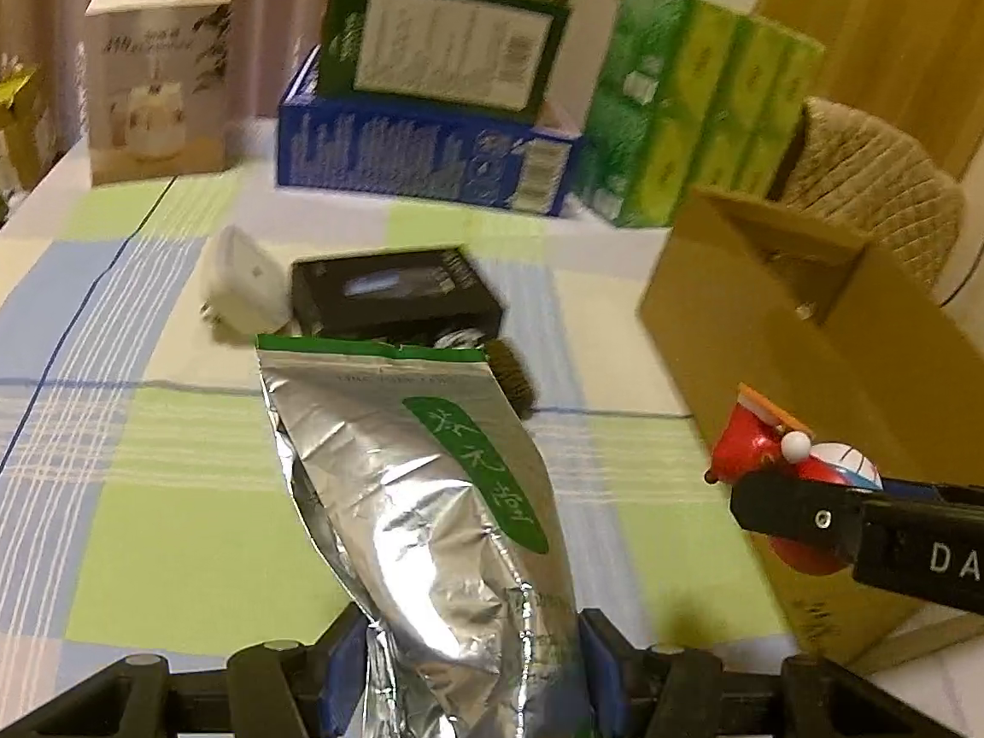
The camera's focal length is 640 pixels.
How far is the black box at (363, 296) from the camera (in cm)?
41.5
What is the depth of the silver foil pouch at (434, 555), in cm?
14.9
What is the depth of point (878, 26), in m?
0.572
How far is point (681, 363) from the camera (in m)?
0.448
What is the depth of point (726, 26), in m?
0.466
